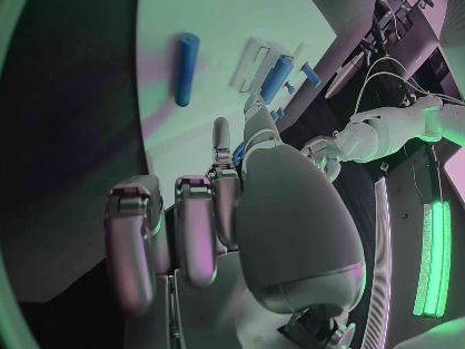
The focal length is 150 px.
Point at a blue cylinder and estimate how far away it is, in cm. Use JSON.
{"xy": [188, 42], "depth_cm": 8.1}
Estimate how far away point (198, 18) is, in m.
0.084
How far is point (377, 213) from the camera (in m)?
1.984
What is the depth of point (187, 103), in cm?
11.8
